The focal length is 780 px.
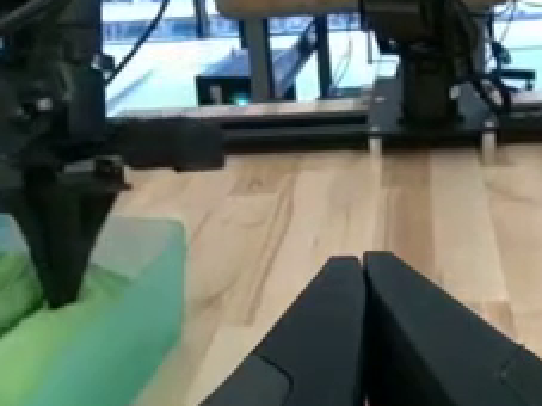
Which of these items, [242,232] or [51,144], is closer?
[51,144]

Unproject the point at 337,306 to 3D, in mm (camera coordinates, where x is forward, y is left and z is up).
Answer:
(87, -7, -11)

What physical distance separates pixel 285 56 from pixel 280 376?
2441mm

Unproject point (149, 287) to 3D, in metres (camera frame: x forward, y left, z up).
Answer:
(0.441, 0.069, -0.047)

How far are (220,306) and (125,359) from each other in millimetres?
102

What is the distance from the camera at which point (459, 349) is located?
0.07 meters

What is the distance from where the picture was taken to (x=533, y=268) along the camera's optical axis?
513mm

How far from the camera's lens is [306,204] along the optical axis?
2.154ft

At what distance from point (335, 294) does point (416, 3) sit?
620mm

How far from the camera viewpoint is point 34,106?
1.239ft

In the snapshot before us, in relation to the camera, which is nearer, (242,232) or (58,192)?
(58,192)

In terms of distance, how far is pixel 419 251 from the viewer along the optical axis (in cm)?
55.1

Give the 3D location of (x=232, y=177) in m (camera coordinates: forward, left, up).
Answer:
(0.733, 0.036, 0.024)

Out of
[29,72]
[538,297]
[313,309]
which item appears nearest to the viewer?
[313,309]

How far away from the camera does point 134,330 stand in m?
0.43

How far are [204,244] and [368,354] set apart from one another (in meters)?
0.52

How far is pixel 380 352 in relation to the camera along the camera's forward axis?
0.09 meters

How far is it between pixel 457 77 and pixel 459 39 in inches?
1.58

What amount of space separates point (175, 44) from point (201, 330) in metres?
3.70

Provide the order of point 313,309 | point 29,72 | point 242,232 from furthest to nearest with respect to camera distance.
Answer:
point 242,232 > point 29,72 > point 313,309

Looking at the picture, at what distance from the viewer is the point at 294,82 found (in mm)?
2726

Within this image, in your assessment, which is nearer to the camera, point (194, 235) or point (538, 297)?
point (538, 297)

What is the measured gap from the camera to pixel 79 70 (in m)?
0.41
